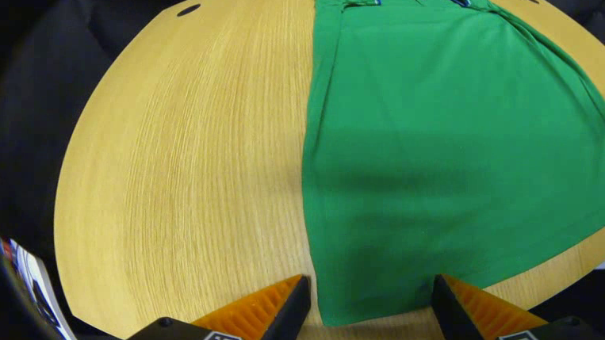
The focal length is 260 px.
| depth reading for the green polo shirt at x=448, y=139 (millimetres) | 154 |
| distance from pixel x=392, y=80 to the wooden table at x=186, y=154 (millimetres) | 181 |
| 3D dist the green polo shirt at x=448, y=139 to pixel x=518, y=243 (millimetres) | 98 |
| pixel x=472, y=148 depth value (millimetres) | 147 |
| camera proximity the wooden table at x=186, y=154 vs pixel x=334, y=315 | pixel x=334, y=315 |
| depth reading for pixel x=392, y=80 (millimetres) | 187 |
